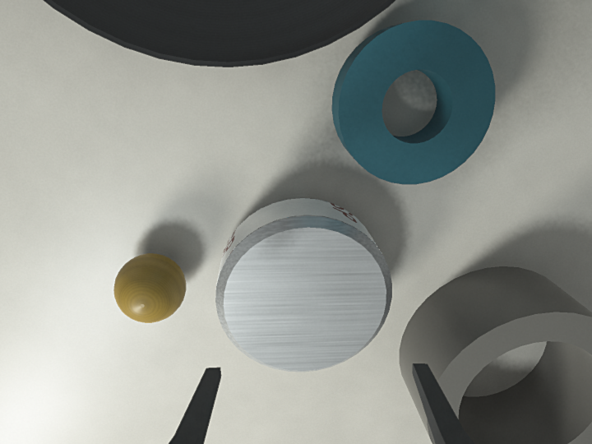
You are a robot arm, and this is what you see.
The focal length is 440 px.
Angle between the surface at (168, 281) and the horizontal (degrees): 56
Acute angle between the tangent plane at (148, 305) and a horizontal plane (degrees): 8
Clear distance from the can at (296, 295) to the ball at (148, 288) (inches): 0.6
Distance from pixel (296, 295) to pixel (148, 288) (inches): 2.7
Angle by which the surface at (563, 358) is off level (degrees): 90
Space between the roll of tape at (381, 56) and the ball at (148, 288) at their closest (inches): 3.9
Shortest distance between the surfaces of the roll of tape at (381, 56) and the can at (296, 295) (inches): 0.9
